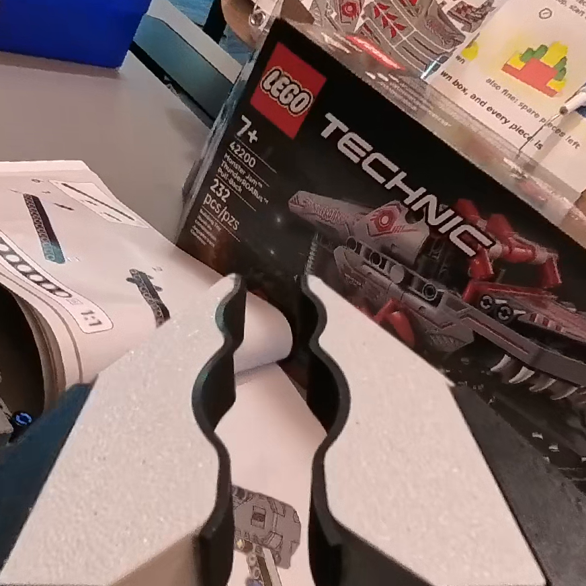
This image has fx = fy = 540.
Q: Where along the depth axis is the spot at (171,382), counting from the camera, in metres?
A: About 0.093 metres.
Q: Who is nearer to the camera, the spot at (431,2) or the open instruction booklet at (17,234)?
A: The open instruction booklet at (17,234).
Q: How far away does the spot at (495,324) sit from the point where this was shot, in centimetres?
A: About 22.4 centimetres.
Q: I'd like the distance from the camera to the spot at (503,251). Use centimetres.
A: About 21.6 centimetres.
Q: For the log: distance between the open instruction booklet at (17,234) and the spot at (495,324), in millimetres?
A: About 204 millimetres.
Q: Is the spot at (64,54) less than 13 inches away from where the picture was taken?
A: No.
